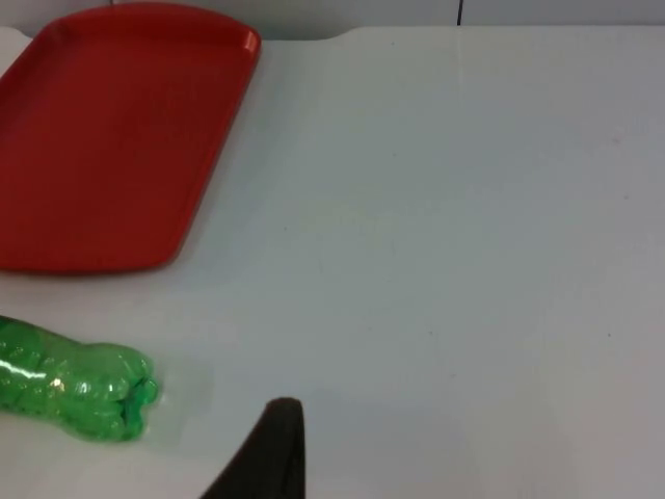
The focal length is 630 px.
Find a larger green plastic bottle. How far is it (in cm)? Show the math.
Pixel: (90, 389)
Opposite edges: (61, 425), (81, 343)
Size in pixels = √((81 − 61)² + (425 − 343)²) = 84 px
Physical size ≈ 5.1 cm
Distance = focal length × physical size / size in pixels = 630 × 5.1 / 84 = 38.2 cm
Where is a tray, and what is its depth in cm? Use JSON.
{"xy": [121, 99], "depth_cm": 65.3}
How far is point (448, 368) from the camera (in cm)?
43.9
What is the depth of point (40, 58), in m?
0.696
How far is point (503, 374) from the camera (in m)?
0.434
